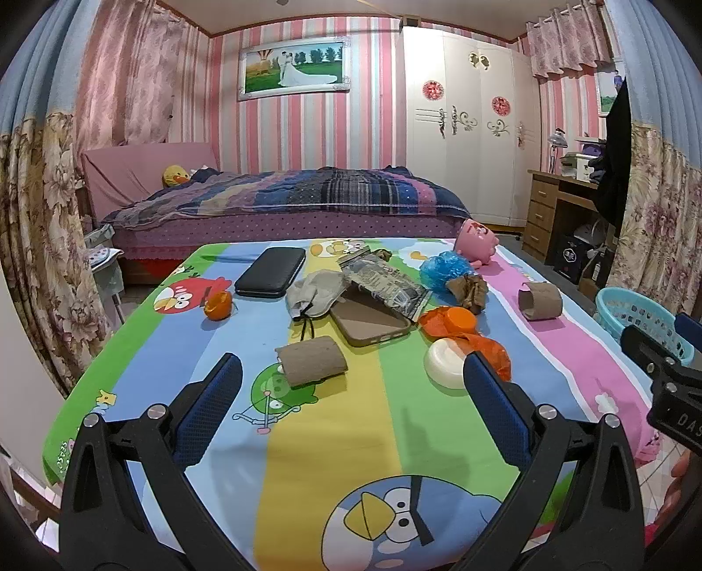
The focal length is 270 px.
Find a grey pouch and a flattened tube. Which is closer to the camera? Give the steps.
Grey pouch: pixel (317, 293), depth ≈ 34.0 cm
Flattened tube: pixel (313, 361), depth ≈ 23.1 cm
Comparison: 23.1 < 34.0
Answer: flattened tube
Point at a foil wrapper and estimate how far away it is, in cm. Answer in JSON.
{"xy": [386, 281], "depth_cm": 35.6}
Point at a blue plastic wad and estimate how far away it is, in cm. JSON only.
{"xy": [444, 268], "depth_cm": 36.3}
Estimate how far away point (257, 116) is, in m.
2.675
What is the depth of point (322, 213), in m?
1.195
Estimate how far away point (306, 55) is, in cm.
234.5
